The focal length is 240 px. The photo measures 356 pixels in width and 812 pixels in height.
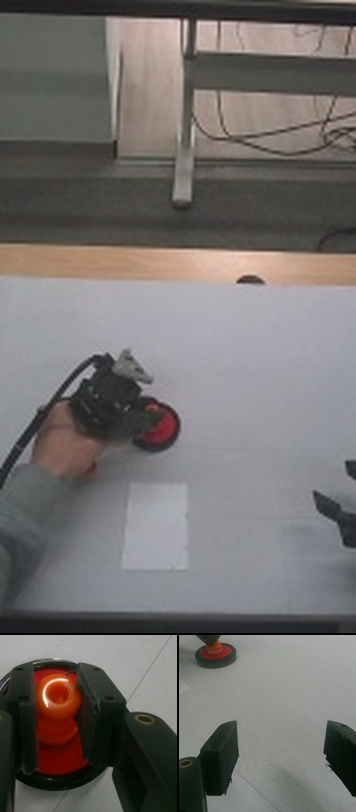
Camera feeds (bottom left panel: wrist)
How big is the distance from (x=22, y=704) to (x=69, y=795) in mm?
64

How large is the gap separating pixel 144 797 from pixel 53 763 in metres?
0.048

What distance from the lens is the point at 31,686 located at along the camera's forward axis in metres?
0.088

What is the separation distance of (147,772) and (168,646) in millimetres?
122

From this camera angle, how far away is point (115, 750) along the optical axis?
0.089 m

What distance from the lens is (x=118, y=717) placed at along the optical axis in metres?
0.085

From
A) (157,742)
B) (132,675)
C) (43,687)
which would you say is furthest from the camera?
(132,675)

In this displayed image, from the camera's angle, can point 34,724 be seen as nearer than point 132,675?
Yes

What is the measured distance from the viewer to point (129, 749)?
0.076 m

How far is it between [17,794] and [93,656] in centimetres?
9.2

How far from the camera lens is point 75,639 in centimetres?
14.9

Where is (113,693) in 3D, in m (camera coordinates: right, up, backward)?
(0.008, 0.011, -0.089)

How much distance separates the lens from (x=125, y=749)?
8.1 centimetres

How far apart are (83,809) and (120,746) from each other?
53 mm

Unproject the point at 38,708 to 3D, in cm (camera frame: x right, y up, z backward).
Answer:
(-2.1, 0.6, -9.8)

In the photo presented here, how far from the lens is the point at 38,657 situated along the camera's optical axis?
14.0 centimetres

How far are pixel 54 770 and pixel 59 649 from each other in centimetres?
7.4

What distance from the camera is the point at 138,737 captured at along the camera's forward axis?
74 millimetres

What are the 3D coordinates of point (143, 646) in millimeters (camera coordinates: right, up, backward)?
(34, 49, -160)

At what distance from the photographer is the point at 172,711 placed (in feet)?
0.496

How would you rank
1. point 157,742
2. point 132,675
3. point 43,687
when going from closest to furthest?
1. point 157,742
2. point 43,687
3. point 132,675

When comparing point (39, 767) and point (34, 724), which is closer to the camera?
point (34, 724)

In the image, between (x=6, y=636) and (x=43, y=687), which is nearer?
(x=43, y=687)
